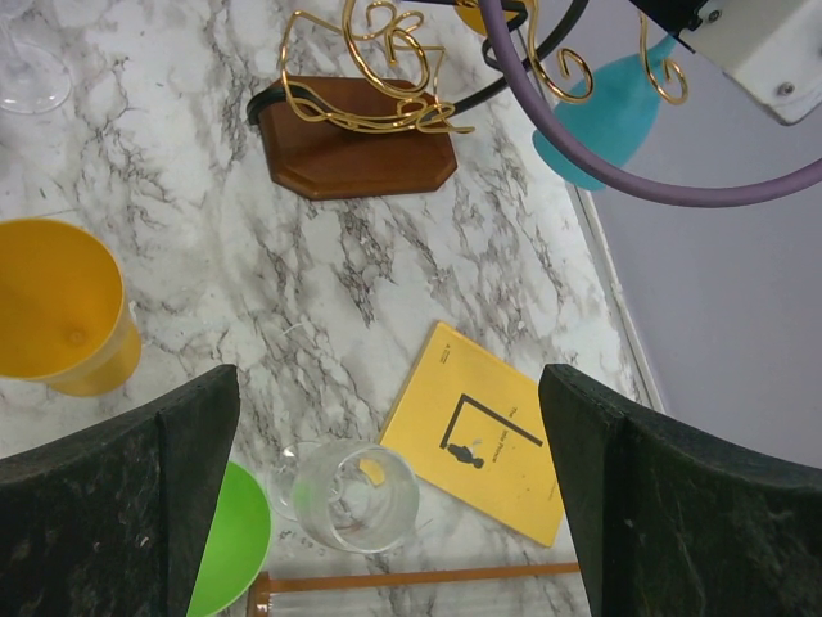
Input: If air were blown at the bowl seen at (238, 540) from the photo's middle outward, which way would the bowl seen at (238, 540) be pushed, right or left?
Options: right | left
Output: left
Input: A hand reaching in from which edge of the photo is less likely to knock the bowl seen at (238, 540), right or left?
Options: right | left
Output: right
